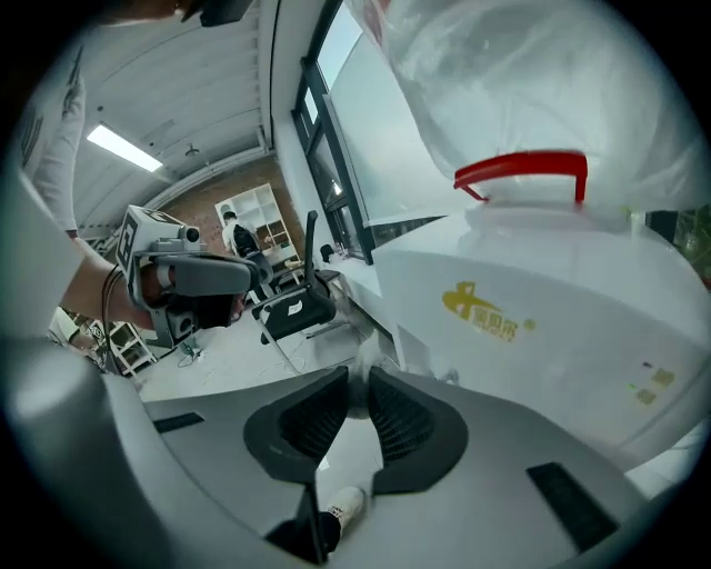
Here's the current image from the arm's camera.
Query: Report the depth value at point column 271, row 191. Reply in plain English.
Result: About 2.53 m.
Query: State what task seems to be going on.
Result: Someone seems to be using handheld grippers near a large white object with a red handle, but the exact task isn't clear.
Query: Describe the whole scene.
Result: A fisheye view from a gripper with black ribbed fingers shows a bright room with a dark office chair, white shelving and a person in the background. On the right is a big white object with a red handle and a yellow logo, with clear plastic above it. On the left, a hand is in a grey and black handheld device.
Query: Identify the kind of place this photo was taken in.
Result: It is an indoor room that looks like an office or workshop, with a pale floor, a brick wall and large dark-framed windows.
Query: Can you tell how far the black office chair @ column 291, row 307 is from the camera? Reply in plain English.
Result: 1.12 m or so.
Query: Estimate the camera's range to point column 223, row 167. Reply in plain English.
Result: Approximately 2.04 m.
